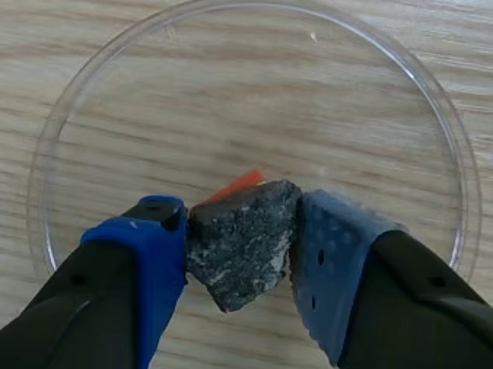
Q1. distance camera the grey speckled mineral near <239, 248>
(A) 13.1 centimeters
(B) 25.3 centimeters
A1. (A)

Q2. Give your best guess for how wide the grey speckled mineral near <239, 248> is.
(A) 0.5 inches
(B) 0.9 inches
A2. (B)

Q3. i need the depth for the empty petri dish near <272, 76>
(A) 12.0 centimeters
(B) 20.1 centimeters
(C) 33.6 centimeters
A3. (A)

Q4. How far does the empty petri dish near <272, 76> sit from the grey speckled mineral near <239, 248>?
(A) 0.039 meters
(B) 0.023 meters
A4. (A)

